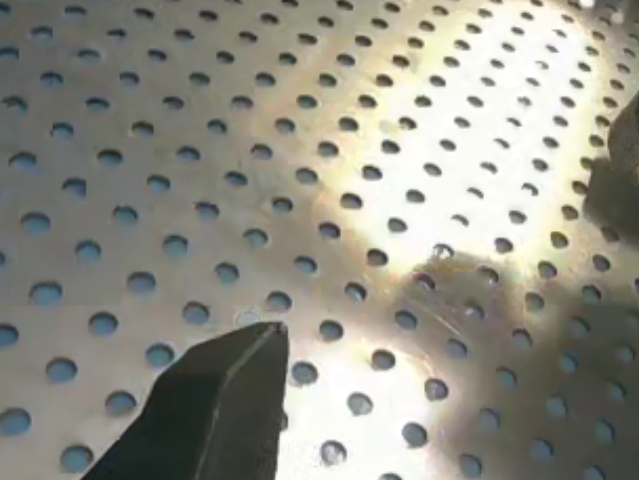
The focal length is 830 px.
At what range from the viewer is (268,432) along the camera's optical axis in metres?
0.094

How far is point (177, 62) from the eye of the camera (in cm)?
26.9

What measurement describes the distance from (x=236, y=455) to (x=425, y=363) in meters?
0.136

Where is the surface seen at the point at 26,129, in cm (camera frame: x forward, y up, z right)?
(23.5, 3.0, -8.0)

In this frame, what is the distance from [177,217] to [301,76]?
80 mm

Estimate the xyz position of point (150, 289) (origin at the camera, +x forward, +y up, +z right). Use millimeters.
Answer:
(209, -13, -41)

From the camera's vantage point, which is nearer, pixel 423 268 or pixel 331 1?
pixel 423 268

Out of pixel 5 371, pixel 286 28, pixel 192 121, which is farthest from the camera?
pixel 286 28

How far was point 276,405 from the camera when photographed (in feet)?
0.327

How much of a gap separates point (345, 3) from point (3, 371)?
0.647 ft

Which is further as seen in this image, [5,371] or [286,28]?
[286,28]

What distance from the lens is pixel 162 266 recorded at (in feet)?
0.702

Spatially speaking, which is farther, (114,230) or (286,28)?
(286,28)

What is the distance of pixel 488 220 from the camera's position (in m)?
0.256

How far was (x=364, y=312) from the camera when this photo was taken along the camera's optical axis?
0.719 feet

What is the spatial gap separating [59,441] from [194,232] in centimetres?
6.9

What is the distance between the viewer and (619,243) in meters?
0.263

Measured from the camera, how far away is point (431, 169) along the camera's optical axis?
0.270 m

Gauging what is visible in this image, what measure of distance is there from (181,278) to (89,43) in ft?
0.312

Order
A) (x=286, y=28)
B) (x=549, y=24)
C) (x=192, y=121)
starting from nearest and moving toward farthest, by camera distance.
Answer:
1. (x=192, y=121)
2. (x=286, y=28)
3. (x=549, y=24)

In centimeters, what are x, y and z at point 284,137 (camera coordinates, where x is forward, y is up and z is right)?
(25.9, 3.1, -1.0)

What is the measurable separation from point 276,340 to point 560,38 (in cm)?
28.2

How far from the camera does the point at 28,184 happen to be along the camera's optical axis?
0.222m
